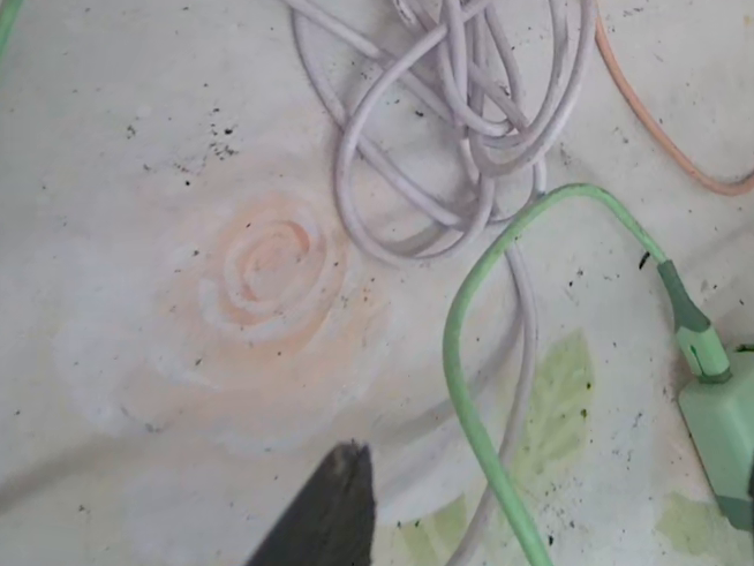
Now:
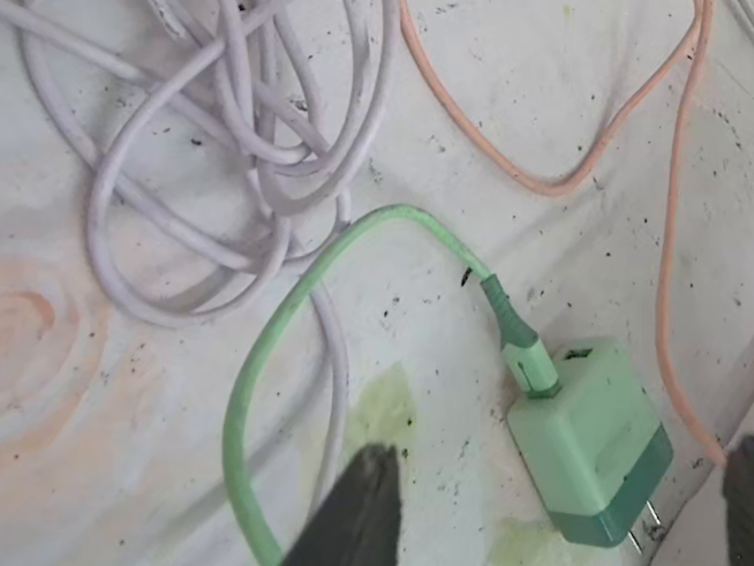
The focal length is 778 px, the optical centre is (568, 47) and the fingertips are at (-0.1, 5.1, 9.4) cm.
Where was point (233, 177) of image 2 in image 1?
[448, 146]
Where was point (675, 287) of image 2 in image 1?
out of view
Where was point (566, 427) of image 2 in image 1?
[736, 414]
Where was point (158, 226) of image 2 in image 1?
[388, 181]
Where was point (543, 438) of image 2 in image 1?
[713, 422]
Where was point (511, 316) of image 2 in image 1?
[685, 302]
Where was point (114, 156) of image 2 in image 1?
[358, 118]
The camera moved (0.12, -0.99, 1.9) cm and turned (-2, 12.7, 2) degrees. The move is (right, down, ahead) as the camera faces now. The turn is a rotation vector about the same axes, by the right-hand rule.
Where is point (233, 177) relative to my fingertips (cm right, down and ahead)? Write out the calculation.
In image 1: (448, 146)
Lens distortion: small
Corrected for the turn = (448, 146) rotated by (2, -12.7, -2) degrees = (266, 131)
Parallax in y = 131 - 177 = -46 px
Pixels from centre = 131 - 47 = 84 px
Depth = (focal length * move down - pixels from centre * move ahead) / parallax = (778 * (-0.99) - 84 * 1.9) / (-46) = (-770.22 - 159.6) / (-46) = -929.82 / (-46) = 20.2 cm
Right of the camera ~ -8.7 cm
Down from the camera ~ 3.2 cm
Offset = (right, down, depth) - fingertips = (-8.7, 3.2, 20.2) - (-0.1, 5.1, 9.4) = (-8.6, -1.9, 10.8) cm
Between the fingers? no
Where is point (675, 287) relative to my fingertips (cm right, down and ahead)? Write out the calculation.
In image 1: out of view, so can't triangulate
Depth by eye ~ 32.5 cm
Right of the camera ~ 4.5 cm
Down from the camera ~ 9.4 cm
Offset = (right, down, depth) - fingertips = (4.5, 9.4, 32.5) - (-0.1, 5.1, 9.4) = (4.6, 4.3, 23.1) cm
Between the fingers? no
